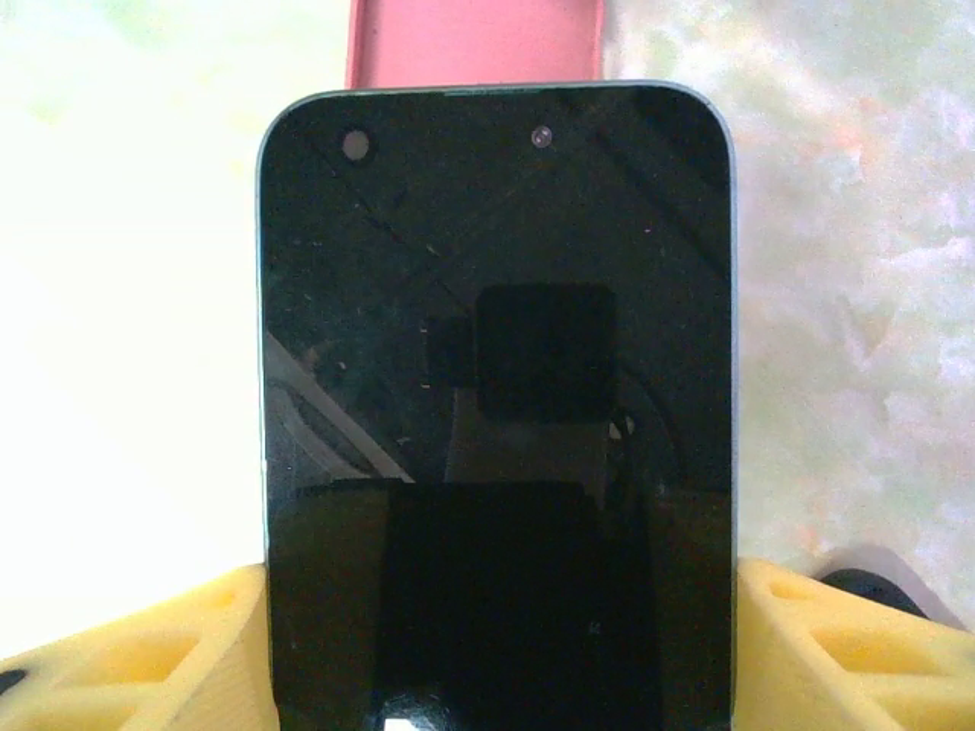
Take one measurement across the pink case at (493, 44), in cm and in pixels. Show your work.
True size ≈ 7.7 cm
Edge pixels: (349, 44), (600, 44)
Apparent size = 600 - 349 = 251 px
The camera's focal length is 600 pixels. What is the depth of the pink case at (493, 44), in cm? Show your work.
Depth = focal length · true size / apparent size = 600 · 7.7 / 251 = 18.4 cm
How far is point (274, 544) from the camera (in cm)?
8.8
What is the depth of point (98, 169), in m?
0.181
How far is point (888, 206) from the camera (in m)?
0.181
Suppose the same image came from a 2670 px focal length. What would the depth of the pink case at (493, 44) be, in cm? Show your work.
Depth = focal length · true size / apparent size = 2670 · 7.7 / 251 = 81.9 cm
